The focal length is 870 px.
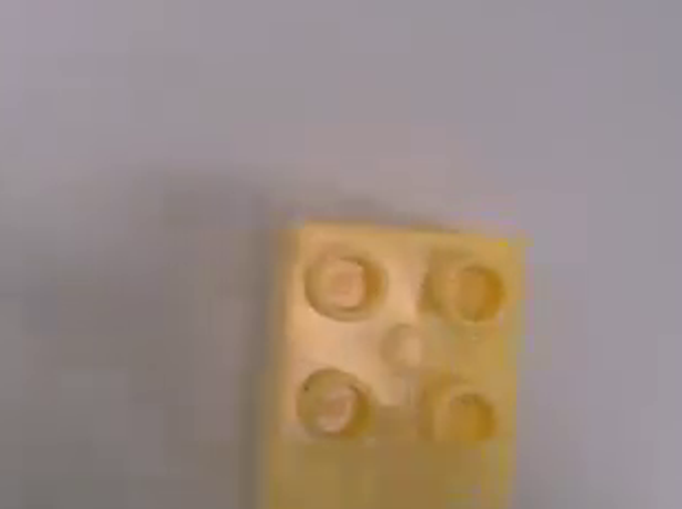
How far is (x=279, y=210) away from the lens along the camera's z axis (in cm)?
12.7

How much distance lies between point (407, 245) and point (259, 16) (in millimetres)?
41

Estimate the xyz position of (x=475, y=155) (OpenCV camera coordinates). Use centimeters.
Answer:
(2.0, -1.5, 13.3)

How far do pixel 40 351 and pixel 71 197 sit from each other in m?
0.023

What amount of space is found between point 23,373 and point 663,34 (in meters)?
0.109

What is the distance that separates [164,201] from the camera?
124mm

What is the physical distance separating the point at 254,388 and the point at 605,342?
5.4 cm

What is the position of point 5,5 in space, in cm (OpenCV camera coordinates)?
(-4.8, -3.6, 11.9)

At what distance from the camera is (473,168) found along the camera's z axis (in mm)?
133

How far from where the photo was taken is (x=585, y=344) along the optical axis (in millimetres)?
137

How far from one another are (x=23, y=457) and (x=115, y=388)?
0.055 ft

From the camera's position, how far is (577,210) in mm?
136

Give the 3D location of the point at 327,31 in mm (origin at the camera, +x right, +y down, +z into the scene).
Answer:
(-2, -33, 129)

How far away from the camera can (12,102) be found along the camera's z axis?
0.119 meters

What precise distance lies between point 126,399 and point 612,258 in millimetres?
76

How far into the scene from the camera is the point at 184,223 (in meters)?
0.124

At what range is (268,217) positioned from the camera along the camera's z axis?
0.416ft

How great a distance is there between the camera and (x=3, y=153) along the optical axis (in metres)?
0.119
